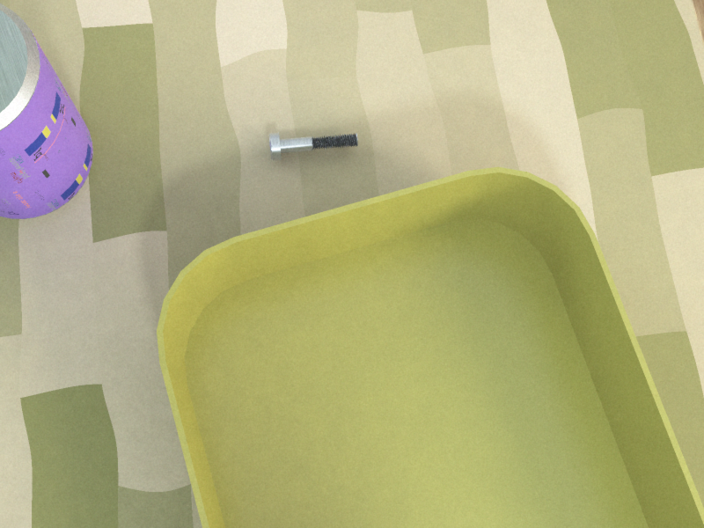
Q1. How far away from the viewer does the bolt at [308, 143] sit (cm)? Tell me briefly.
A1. The scene depth at the bolt at [308, 143] is 50.3 cm.

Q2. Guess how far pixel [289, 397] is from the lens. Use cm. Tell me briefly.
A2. Pixel [289, 397] has a depth from the camera of 47.3 cm.

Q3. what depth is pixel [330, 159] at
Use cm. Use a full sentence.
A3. In this image, the depth of pixel [330, 159] is roughly 51.3 cm.

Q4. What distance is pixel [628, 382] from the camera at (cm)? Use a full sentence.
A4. Relative to the camera, pixel [628, 382] sits at a depth of 43.4 cm.

